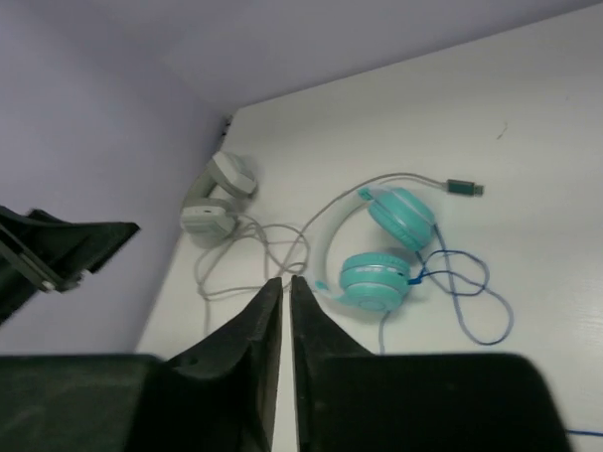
What's the camera depth reading for pixel (x=60, y=277)? No need to be exact.
38 cm.
Pixel (x=120, y=304) or pixel (x=586, y=215), farther from camera?
Pixel (x=120, y=304).
So how far away from us is pixel (x=106, y=204) in this picture? No need to be exact.
83 cm.
the camera and pixel (x=527, y=237) less than 30 cm apart? Reply YES or NO.
NO.
How far away does pixel (x=572, y=393) sit from the point where this was shot? No need to be exact.
35 cm.
How far is pixel (x=263, y=190) from where the picture was taken? No need to be exact.
78 cm.
If you stretched a string from pixel (x=572, y=393) straight to pixel (x=527, y=237), how long would it be? No need to be exact.
16 cm.
